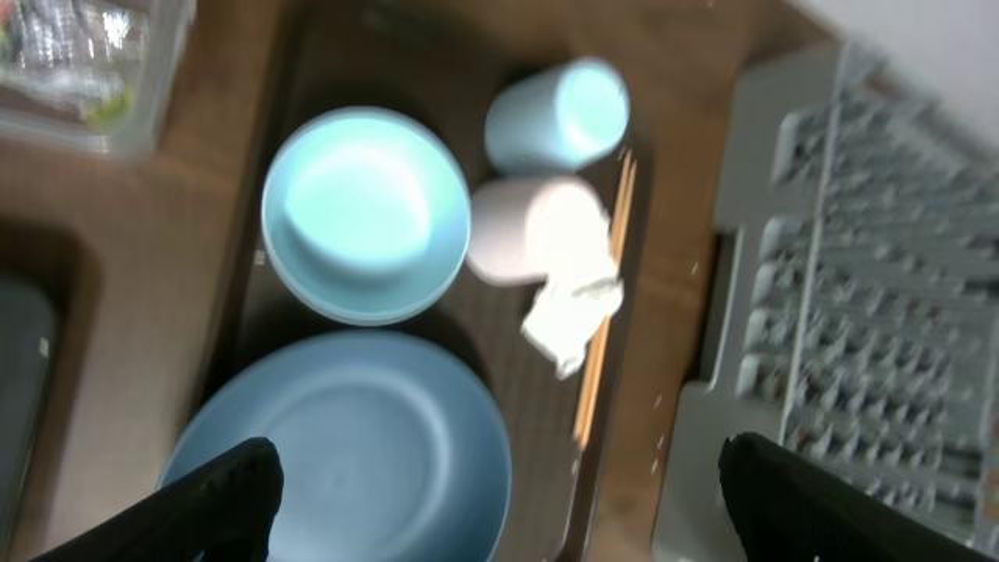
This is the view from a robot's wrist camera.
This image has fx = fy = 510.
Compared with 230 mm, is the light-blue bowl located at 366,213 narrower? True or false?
True.
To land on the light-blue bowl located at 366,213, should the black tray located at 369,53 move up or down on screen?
down
